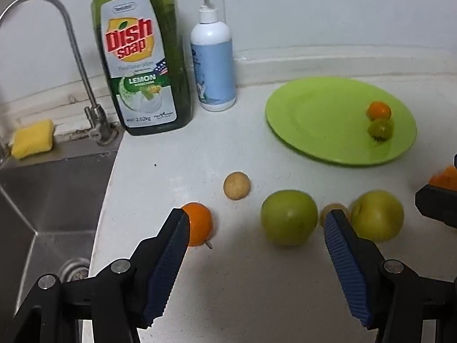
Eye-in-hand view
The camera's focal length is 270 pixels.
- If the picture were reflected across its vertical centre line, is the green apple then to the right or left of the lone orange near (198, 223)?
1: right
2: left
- 2
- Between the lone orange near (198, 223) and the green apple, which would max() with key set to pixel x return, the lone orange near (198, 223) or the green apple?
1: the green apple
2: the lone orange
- 1
